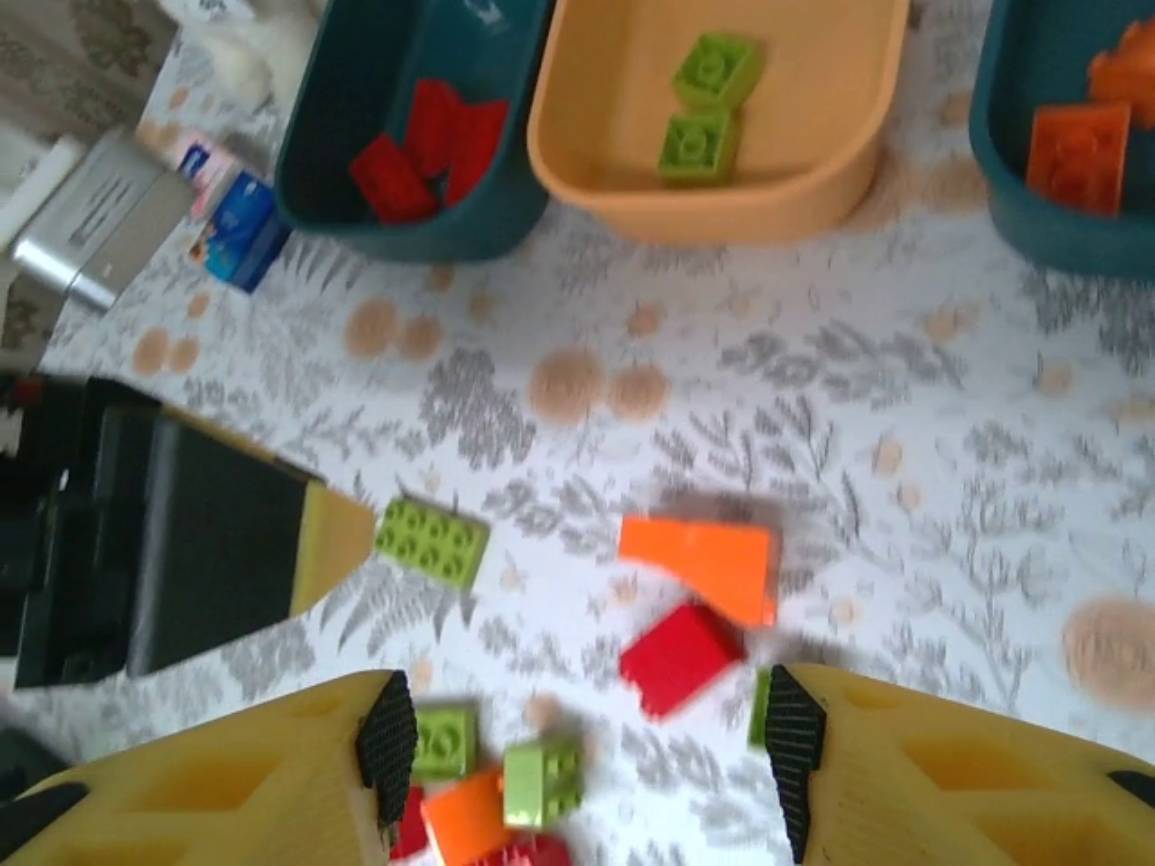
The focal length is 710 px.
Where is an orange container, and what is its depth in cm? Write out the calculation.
Pixel: (722, 208)
Endpoints: (529, 122), (883, 122)
Apparent size = 883 - 529 = 354 px
Physical size ~ 15.7 cm
Distance from the camera = focal length * physical size / apparent size = 710 * 15.7 / 354 = 31.5 cm
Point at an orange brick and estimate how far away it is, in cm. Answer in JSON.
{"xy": [704, 560], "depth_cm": 28.8}
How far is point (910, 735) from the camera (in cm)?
7.0
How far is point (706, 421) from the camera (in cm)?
33.5
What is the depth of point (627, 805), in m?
0.307
